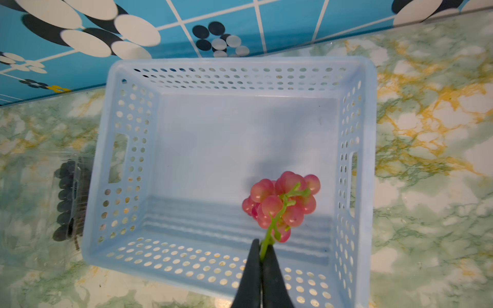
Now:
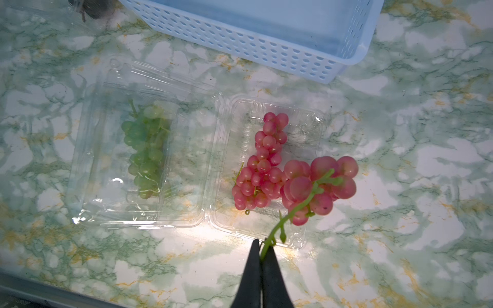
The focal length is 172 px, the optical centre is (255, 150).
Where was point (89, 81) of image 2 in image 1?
[91, 292]
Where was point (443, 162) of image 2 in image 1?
out of view
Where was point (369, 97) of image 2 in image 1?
[380, 277]
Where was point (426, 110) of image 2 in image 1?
[454, 284]
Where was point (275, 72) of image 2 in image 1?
hidden
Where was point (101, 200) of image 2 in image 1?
out of view
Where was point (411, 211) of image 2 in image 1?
out of view
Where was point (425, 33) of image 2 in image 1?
[425, 190]
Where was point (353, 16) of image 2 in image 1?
[339, 191]
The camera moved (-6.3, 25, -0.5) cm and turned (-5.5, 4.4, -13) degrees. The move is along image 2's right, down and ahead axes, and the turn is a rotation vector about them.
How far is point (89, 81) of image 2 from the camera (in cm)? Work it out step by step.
Same point in image 1: (91, 292)
Lens distortion: small, but non-square pixels can throw off triangulation
Estimated depth ≈ 30.9 cm
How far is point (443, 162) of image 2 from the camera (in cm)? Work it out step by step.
Same point in image 1: out of view, so can't triangulate
Estimated depth ≈ 25.7 cm
